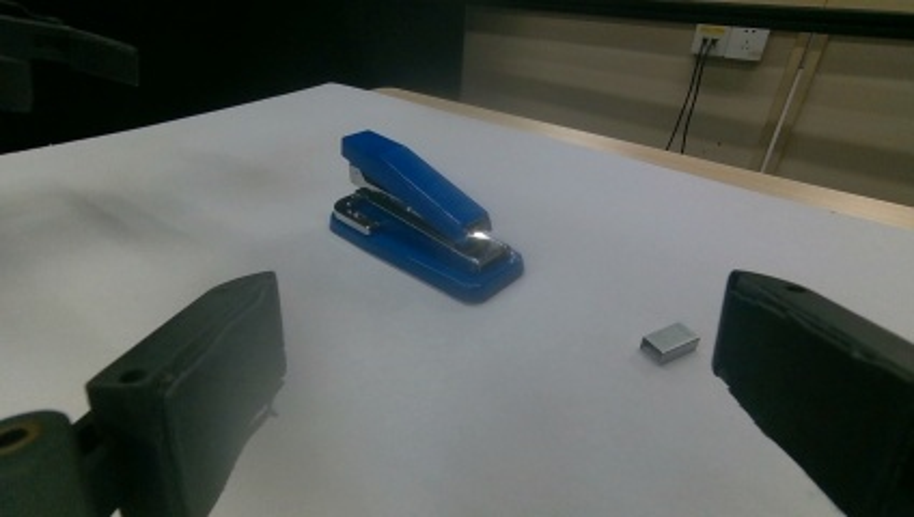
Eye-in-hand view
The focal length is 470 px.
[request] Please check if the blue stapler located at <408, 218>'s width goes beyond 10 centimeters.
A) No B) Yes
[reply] A)
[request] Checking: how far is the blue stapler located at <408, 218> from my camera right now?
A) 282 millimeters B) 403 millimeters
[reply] A)
